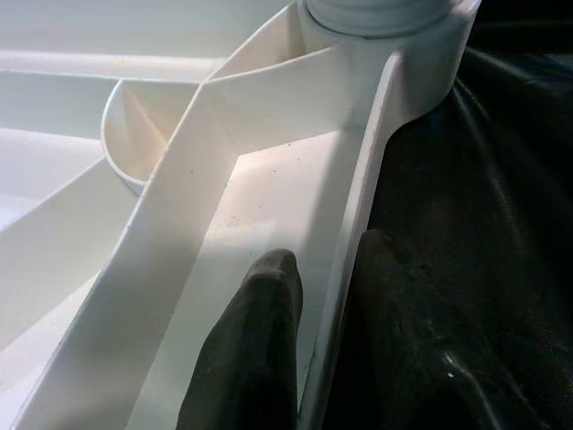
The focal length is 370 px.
Operator: Would you say the surface at <215, 126> is behind the surface at <32, 394>, depth-wise, from the camera's view? Return JSON.
Robot: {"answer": true}
Operator: how much further back is the surface at <372, 26> compared to the surface at <264, 262>
Measure in centimetres. Return JSON.
Robot: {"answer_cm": 3.0}
Operator: In terms of depth, which comes first from the camera: the surface at <317, 11> or the surface at <78, 382>? Return JSON.
Robot: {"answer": "surface at <78, 382>"}
Operator: Find the depth of the surface at <377, 96>. Measure in centimetres. Return JSON.
Robot: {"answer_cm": 11.6}
